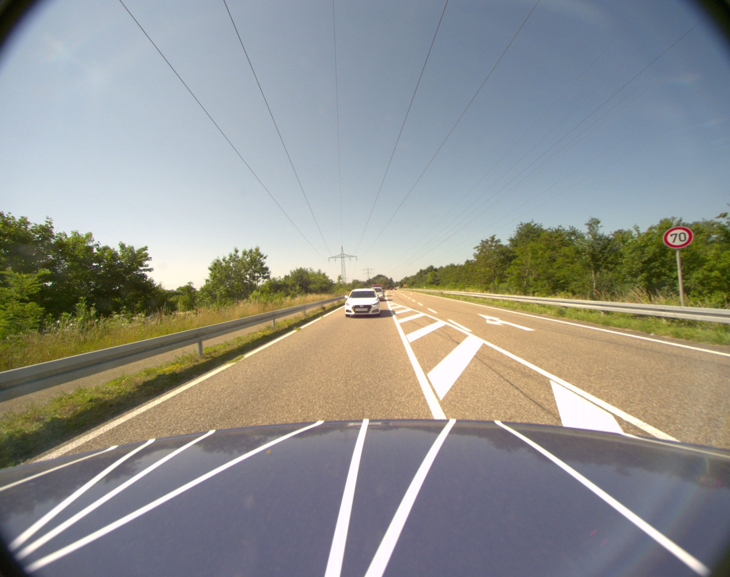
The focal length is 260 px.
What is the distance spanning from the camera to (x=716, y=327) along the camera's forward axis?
5.81m

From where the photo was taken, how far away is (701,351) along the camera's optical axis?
560cm

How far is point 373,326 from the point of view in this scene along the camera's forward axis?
11.0 metres

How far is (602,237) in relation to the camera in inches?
659

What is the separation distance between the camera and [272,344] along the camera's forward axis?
7.85 meters

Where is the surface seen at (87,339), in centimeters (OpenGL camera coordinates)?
(-790, -136, -727)

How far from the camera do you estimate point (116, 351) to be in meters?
7.00

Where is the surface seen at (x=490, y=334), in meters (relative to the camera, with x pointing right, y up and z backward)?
(4.01, -1.40, -8.30)

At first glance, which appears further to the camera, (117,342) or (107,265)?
(107,265)

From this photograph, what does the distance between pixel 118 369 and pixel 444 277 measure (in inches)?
2875

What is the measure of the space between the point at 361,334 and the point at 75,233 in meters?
17.5

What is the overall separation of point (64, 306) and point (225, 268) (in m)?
15.6

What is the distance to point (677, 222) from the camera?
1450cm

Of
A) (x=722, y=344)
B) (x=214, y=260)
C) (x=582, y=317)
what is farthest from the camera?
(x=214, y=260)

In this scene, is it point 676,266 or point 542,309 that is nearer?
point 542,309

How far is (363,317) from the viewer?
13.8 meters

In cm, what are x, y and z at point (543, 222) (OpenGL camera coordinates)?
(2800, 1086, -4065)

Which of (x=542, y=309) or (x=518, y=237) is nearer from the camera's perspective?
(x=542, y=309)

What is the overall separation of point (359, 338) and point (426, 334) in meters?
2.37

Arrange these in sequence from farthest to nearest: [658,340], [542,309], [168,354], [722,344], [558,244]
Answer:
[558,244], [542,309], [658,340], [722,344], [168,354]

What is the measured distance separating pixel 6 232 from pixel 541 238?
45.8m

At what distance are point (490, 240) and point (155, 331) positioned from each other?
41.0 metres

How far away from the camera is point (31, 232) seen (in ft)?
43.1
